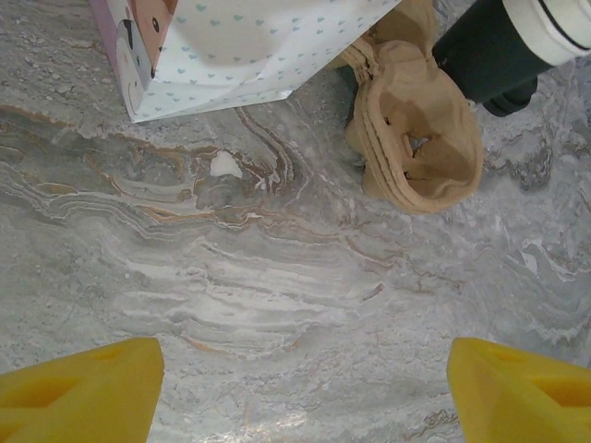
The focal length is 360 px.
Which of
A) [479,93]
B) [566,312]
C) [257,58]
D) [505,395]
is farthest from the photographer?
[566,312]

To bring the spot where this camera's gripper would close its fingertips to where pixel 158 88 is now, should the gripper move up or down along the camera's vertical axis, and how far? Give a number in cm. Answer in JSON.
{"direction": "up", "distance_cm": 10.0}

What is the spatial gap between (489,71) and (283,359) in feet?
0.87

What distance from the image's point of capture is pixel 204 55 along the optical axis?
15.7 cm

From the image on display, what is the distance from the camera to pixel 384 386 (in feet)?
0.91

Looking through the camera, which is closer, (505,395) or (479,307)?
(505,395)

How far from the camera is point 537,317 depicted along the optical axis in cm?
39.9

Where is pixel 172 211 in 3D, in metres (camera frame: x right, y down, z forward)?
(-0.076, -0.006, 0.215)

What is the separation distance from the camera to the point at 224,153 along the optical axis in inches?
9.36

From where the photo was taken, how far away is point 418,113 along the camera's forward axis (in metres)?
0.30

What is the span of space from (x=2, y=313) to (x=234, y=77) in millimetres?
158

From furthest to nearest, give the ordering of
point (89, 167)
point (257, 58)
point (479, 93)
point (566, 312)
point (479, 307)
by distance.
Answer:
point (566, 312) > point (479, 307) > point (479, 93) > point (89, 167) > point (257, 58)

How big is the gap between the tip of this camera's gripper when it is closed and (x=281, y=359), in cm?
15.5

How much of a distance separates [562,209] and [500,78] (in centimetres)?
27.8

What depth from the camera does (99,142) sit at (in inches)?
7.89

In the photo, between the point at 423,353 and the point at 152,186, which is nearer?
the point at 152,186

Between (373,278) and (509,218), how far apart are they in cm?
21.2

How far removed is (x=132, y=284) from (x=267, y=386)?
4.11 inches

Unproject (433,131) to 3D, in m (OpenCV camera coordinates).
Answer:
(0.109, -0.074, 0.293)

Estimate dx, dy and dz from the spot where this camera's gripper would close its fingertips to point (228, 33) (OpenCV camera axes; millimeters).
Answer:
(-30, -111, 52)

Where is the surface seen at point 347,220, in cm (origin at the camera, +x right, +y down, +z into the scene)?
(3.7, -0.2, 28.2)

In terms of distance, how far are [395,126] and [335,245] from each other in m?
0.11

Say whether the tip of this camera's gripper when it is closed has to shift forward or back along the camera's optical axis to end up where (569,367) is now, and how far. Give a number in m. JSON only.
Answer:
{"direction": "back", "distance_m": 0.021}

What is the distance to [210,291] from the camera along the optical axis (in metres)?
0.22

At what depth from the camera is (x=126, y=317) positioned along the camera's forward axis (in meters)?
0.20

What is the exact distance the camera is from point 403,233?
0.31 m
